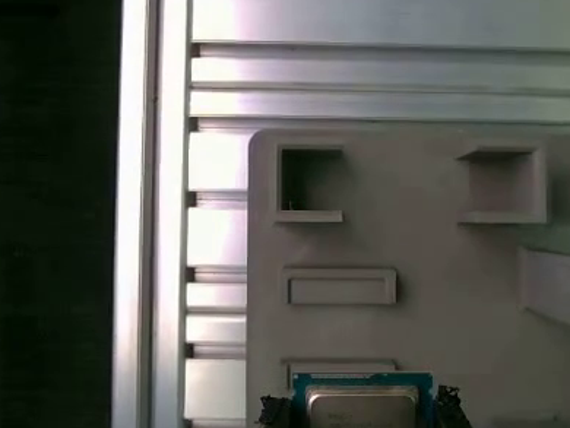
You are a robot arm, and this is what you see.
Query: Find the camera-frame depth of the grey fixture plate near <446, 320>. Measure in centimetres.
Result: 29.7
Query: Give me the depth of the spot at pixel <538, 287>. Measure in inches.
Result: 10.8
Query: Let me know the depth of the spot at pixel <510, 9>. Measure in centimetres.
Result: 30.1
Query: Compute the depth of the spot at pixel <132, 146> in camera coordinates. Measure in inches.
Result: 12.3
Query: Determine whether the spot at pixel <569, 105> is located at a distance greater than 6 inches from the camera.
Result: yes
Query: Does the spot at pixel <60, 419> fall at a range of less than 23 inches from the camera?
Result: no
